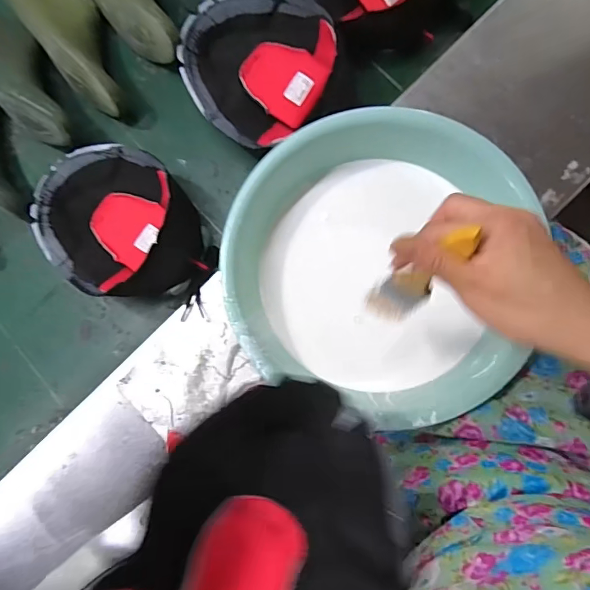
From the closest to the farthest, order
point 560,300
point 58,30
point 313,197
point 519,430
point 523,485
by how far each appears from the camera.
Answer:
point 560,300, point 523,485, point 519,430, point 313,197, point 58,30

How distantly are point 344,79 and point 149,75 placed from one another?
0.282 meters

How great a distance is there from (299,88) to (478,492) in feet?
1.590

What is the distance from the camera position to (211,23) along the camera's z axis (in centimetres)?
58.7

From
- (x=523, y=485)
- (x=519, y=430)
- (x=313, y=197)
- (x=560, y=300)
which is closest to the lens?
(x=560, y=300)

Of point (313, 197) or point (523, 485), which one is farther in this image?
point (313, 197)

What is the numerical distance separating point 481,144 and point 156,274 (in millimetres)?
375

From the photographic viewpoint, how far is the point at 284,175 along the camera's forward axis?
1.519 ft

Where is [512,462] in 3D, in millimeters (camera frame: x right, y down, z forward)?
(186, 143, 383)

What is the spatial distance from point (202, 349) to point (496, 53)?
0.518m

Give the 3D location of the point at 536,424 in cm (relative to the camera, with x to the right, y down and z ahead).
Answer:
(21.2, 11.4, 39.5)

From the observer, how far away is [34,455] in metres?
0.558

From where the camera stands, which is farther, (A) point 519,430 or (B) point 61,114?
(B) point 61,114

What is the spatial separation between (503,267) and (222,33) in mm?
509

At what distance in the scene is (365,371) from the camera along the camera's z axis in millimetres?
510

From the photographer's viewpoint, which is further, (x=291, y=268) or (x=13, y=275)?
(x=13, y=275)

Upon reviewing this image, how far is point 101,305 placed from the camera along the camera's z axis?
0.590m

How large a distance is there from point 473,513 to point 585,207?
1335 millimetres

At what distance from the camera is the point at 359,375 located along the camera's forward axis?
0.511m

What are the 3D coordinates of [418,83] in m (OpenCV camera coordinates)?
(0.154, -0.264, 0.567)

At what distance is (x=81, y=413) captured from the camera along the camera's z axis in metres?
0.563

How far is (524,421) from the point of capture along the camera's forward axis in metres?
0.400

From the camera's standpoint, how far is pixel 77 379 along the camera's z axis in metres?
0.587
